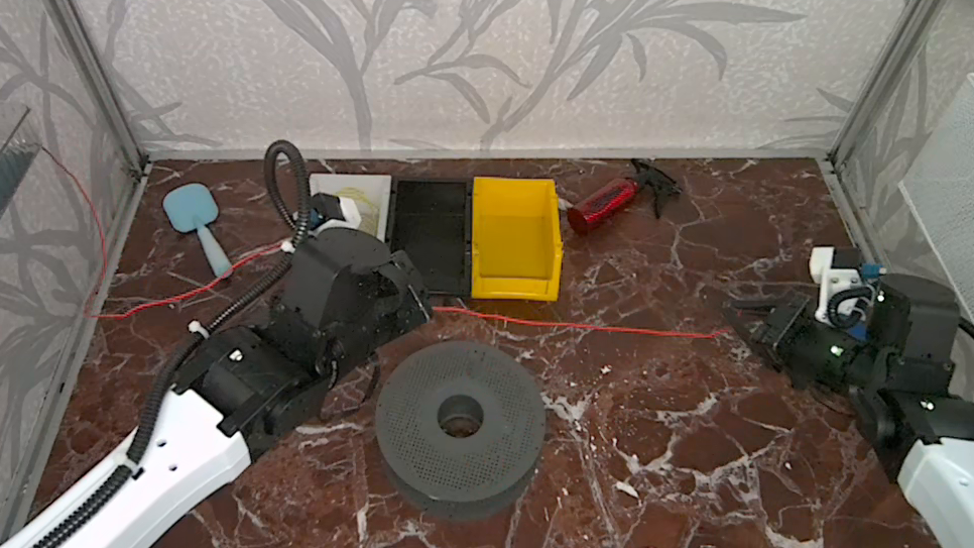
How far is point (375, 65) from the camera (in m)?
1.150
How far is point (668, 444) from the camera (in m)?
0.921
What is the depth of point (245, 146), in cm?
127.0
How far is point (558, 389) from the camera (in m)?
0.968
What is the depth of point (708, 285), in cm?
107.7
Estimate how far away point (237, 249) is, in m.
1.115
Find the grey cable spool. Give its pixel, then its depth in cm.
(464, 478), 82.5 cm
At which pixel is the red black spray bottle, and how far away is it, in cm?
(596, 203), 112.7 cm
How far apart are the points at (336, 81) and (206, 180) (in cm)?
27.0
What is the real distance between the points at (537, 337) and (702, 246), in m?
0.304
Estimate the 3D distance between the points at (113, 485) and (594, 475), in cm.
60.1
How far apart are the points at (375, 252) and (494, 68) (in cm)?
66.3
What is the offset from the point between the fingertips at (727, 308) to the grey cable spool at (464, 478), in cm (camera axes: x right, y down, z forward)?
-29.1, 19.0, 0.5
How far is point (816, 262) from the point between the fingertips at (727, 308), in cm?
10.3
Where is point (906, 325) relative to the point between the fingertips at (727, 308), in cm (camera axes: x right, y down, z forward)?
8.0, -0.8, -19.5
